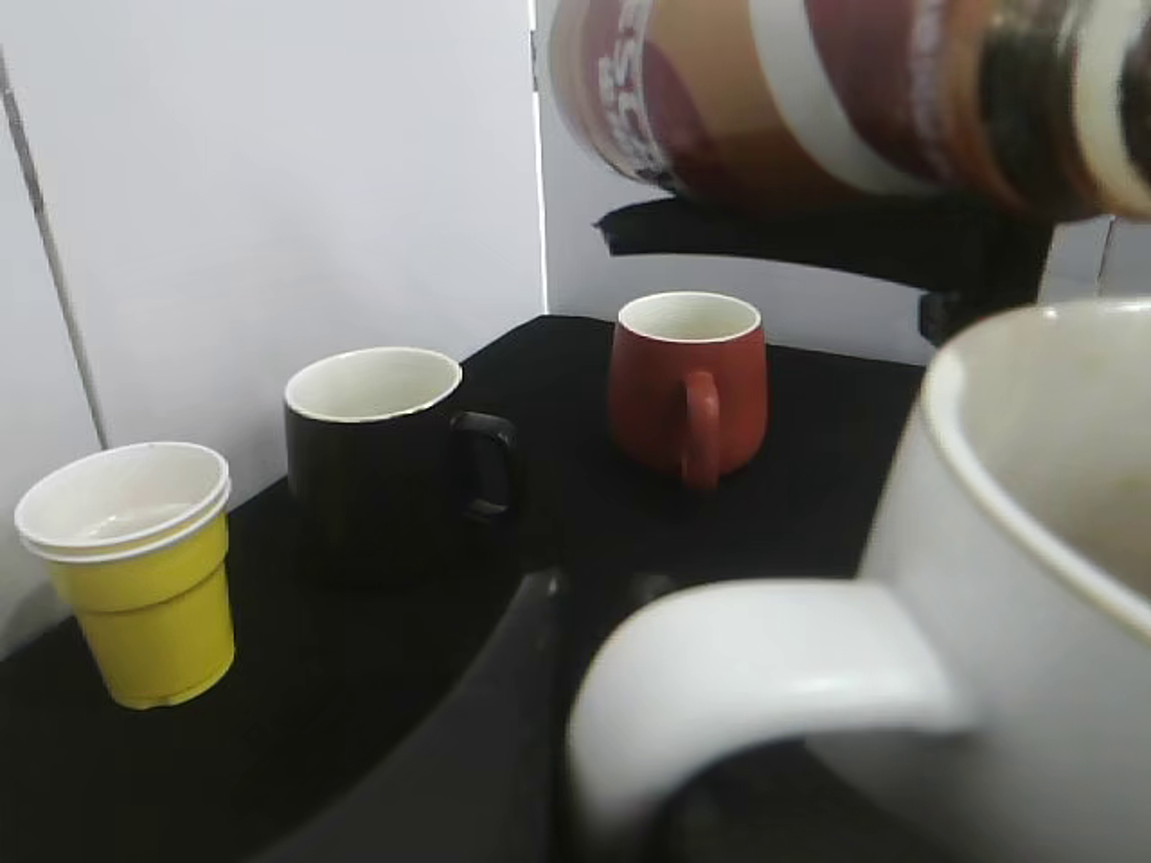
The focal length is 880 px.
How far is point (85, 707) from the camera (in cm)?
34.5
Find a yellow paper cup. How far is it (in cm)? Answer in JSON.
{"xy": [150, 572], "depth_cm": 31.5}
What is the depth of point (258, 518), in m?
0.463
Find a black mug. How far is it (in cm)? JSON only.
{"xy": [387, 452], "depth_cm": 38.3}
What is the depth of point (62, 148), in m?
0.361
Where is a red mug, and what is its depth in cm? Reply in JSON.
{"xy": [687, 376], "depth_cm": 45.3}
